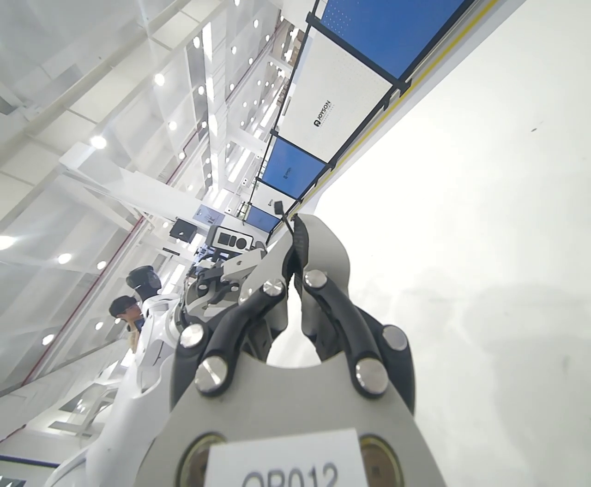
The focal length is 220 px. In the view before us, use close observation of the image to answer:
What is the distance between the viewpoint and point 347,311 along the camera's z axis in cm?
6.8

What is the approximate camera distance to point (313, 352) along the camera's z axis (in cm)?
33.3

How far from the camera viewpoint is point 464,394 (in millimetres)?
141

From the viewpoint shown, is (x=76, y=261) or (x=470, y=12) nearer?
(x=470, y=12)

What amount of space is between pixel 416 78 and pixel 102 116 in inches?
250.31

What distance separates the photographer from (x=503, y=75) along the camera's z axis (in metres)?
0.232

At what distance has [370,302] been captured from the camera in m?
0.268

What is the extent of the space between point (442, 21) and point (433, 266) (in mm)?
2373

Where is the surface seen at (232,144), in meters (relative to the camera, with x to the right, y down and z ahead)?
(-2.240, -3.021, 7.071)

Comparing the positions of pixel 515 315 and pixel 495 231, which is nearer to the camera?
pixel 515 315

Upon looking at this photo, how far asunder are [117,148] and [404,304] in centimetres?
728.2

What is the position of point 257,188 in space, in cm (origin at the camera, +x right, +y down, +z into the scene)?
(-84.8, -93.6, 437.4)

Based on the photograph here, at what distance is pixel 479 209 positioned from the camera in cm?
19.0

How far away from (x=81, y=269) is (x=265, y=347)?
839.3 centimetres

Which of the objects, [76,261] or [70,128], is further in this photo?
[76,261]

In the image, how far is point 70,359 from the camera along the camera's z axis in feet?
19.471

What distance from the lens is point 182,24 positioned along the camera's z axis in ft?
17.494

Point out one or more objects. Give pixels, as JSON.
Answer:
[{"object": "tie", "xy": [279, 208]}]
